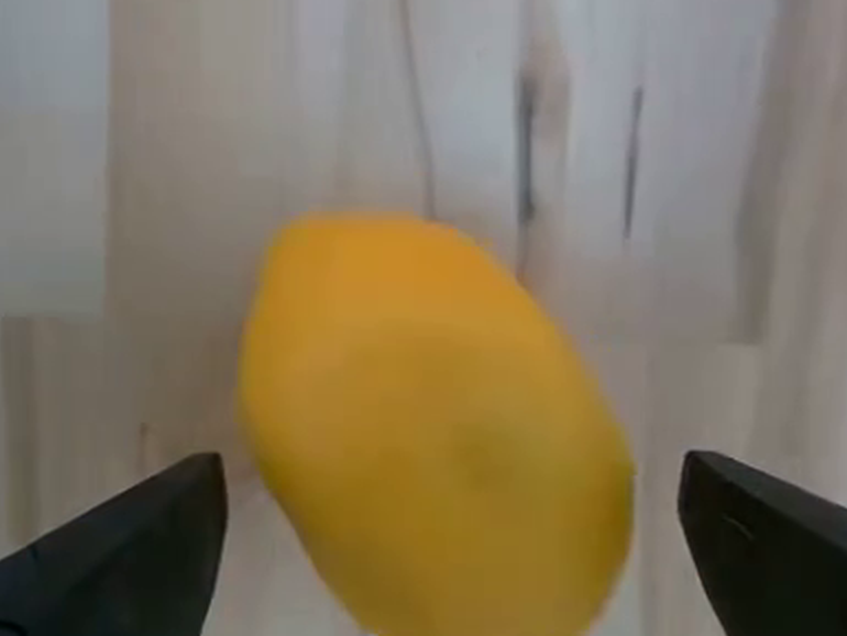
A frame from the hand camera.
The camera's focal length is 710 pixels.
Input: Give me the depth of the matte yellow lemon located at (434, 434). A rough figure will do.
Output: About 10 cm.
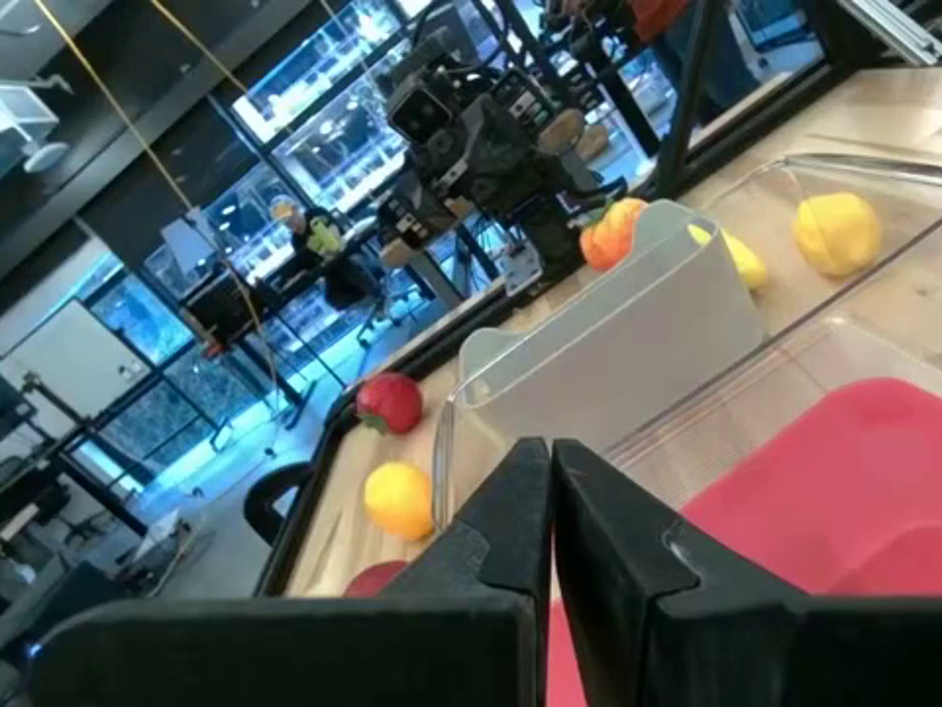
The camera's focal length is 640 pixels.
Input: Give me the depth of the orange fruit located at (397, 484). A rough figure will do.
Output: About 47 cm.
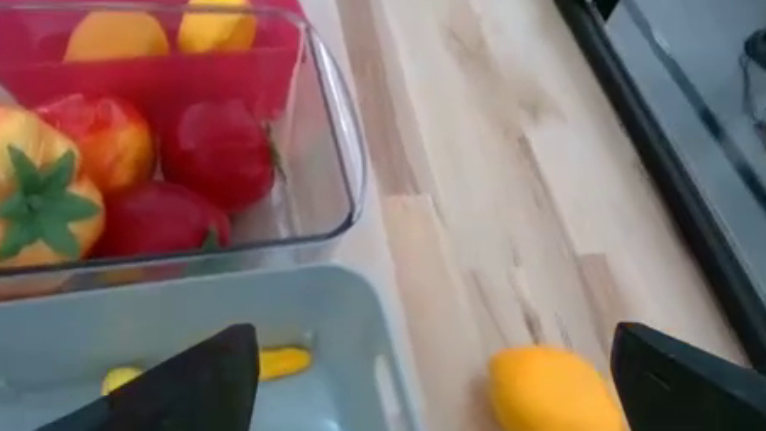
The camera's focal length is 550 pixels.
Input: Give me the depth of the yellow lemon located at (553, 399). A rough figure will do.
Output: About 27 cm.
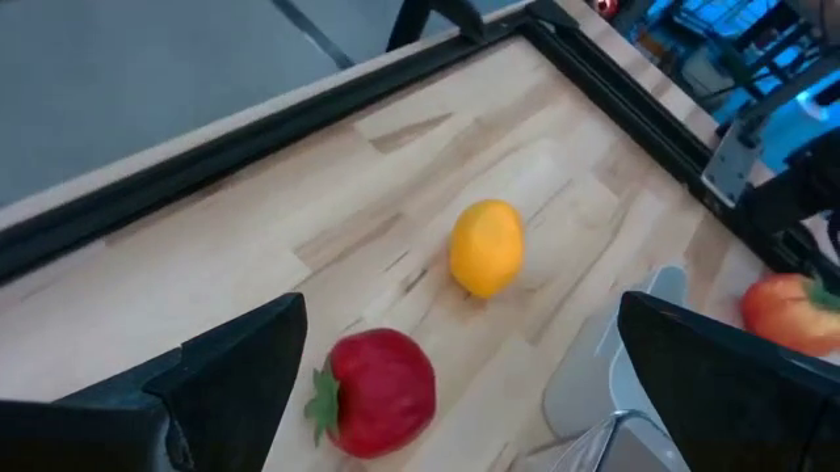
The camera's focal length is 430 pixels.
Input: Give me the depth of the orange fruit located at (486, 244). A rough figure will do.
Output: About 30 cm.
